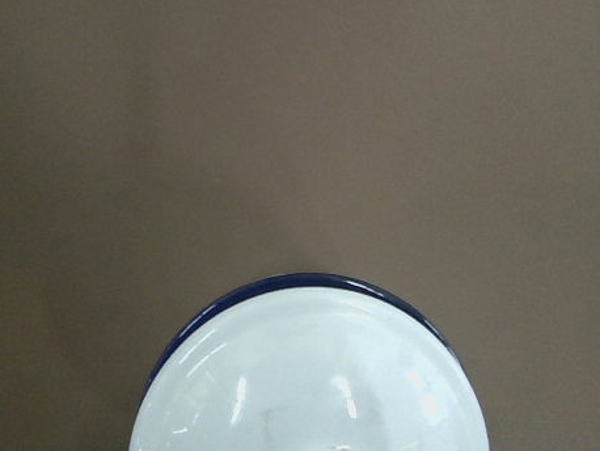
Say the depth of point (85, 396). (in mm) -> 292
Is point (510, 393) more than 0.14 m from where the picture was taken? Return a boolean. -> True
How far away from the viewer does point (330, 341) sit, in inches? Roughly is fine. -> 7
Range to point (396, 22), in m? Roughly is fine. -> 0.29
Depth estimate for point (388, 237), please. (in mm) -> 291
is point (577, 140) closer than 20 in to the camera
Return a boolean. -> True
